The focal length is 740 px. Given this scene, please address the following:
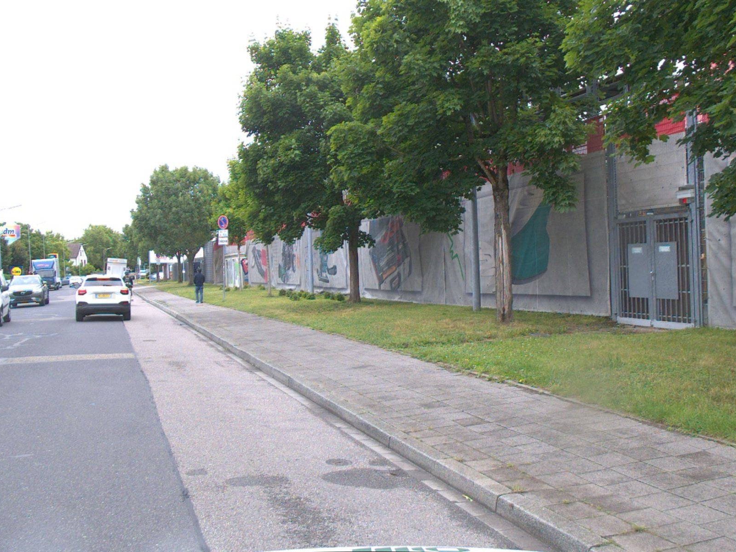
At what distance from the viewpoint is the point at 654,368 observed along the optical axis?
8777mm

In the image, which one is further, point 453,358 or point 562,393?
point 453,358

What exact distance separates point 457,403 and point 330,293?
23972 mm

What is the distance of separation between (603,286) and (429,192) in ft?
13.5

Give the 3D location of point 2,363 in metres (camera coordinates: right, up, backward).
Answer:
(-6.58, -1.51, -13.42)

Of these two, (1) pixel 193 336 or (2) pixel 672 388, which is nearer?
(2) pixel 672 388

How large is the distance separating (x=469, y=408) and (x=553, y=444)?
5.34 feet

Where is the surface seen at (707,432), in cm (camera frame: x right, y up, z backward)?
(282, -124, -617)

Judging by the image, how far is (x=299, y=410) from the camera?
8.86 meters

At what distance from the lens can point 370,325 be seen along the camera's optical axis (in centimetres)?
1698

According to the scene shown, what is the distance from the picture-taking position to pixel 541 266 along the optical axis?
1791cm

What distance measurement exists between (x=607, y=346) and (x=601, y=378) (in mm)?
2509

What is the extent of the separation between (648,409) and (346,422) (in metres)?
3.08

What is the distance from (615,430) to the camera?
649cm

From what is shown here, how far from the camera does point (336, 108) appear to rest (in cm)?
2125

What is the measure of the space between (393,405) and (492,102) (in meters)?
11.0

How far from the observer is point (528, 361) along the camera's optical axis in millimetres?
9884

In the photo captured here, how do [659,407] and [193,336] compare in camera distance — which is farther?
[193,336]

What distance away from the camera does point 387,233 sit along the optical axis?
90.0 feet

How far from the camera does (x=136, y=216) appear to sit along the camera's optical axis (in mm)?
64208

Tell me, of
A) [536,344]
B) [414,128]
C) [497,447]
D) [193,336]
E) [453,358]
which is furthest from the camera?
[193,336]

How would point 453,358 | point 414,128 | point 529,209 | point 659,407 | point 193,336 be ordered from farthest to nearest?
1. point 193,336
2. point 529,209
3. point 414,128
4. point 453,358
5. point 659,407

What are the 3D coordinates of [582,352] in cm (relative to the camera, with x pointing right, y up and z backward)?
(305, -103, -1056)
